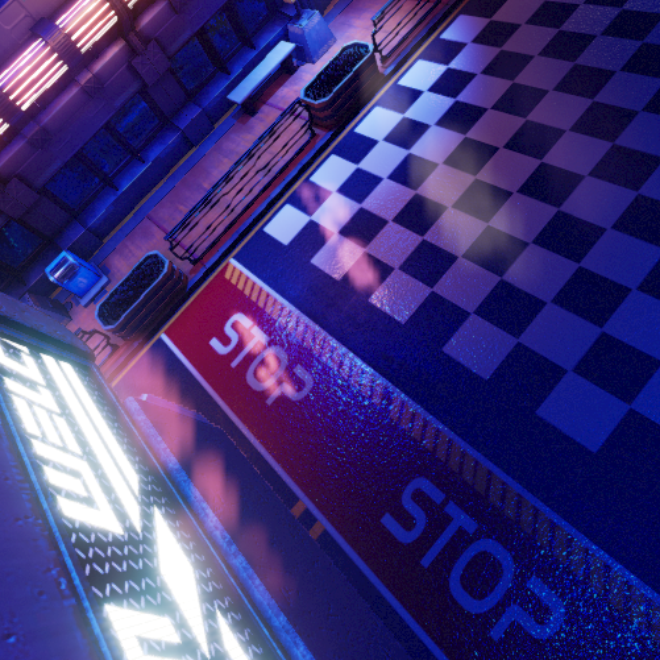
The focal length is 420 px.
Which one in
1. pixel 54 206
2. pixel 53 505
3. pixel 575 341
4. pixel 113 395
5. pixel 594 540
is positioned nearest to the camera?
pixel 53 505

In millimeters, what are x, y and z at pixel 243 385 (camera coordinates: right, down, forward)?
(-1925, 1182, 9153)

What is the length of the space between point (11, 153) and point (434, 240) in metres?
10.2

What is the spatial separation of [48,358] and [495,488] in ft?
23.1

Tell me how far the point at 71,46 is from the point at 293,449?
32.1ft

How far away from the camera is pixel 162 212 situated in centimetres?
1196

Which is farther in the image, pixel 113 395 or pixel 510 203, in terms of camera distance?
pixel 510 203

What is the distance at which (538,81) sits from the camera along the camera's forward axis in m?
9.87

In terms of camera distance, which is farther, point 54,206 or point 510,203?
point 54,206

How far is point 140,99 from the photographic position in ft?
37.6

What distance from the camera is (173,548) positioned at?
1.21 meters

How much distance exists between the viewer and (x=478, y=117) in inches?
393

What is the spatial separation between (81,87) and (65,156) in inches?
69.5

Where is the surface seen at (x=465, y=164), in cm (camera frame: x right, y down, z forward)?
(303, -378, 960)

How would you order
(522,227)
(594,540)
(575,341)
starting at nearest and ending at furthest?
1. (594,540)
2. (575,341)
3. (522,227)

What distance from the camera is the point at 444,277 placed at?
28.6ft

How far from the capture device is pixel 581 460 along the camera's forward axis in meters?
6.90

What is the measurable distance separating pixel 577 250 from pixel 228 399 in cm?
747

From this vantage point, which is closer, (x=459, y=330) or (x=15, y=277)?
(x=459, y=330)

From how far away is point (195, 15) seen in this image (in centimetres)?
1065

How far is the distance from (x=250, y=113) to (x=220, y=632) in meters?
13.7

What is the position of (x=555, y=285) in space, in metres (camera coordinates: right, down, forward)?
(4.06, -0.85, 8.00)

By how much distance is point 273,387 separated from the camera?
891 centimetres
